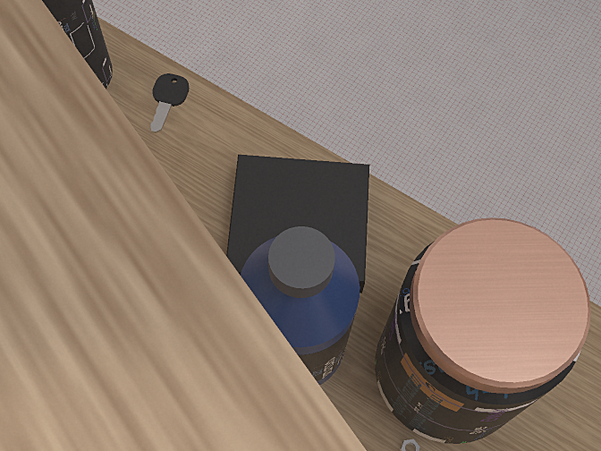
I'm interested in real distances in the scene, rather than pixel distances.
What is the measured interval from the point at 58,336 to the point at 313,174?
296 millimetres

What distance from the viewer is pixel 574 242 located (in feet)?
5.067

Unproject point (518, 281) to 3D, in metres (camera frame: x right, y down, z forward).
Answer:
(0.099, 0.025, 0.374)

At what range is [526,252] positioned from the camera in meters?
0.380

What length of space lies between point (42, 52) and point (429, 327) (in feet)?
0.644

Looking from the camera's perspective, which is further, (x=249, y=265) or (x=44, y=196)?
(x=249, y=265)

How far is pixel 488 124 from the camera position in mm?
1644

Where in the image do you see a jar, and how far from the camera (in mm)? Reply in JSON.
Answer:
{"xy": [481, 329], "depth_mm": 364}

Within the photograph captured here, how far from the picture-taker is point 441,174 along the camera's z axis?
5.231 feet

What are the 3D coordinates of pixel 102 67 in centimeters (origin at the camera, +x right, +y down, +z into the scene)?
(-12.9, -10.3, 54.0)

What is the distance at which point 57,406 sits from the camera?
0.231 meters

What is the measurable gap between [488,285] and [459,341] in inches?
1.19

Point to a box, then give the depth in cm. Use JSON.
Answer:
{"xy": [299, 201], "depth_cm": 51.0}

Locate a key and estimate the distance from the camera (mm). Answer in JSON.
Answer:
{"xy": [167, 97], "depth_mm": 558}

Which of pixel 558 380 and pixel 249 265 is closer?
pixel 558 380

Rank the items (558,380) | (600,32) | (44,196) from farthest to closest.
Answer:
(600,32) → (558,380) → (44,196)

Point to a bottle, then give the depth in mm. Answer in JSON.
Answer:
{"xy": [307, 294], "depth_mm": 373}

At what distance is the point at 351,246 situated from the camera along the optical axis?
49.9 cm

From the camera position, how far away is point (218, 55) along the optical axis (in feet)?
5.553

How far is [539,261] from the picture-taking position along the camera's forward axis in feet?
1.240

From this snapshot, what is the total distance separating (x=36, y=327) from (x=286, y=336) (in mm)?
169
